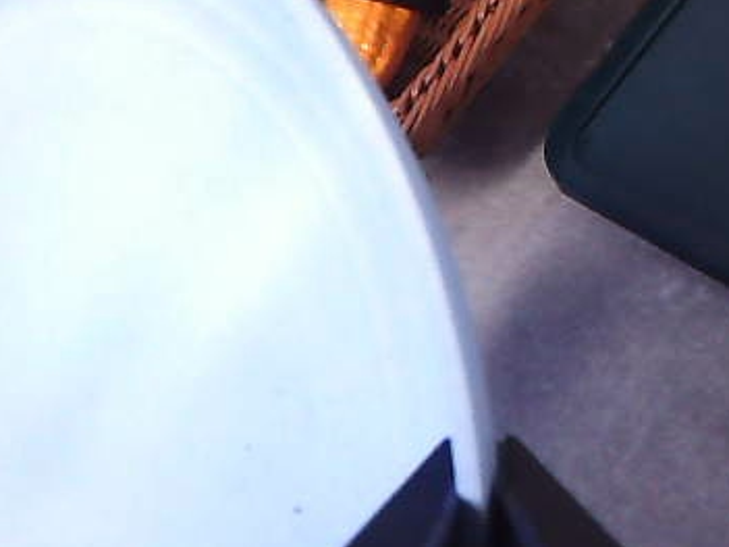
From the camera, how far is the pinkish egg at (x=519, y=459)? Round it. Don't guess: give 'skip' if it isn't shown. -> skip
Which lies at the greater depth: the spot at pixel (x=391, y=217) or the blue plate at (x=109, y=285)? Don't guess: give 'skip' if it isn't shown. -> Between the blue plate at (x=109, y=285) and the spot at pixel (x=391, y=217), the one that lies farther from the camera is the blue plate at (x=109, y=285).
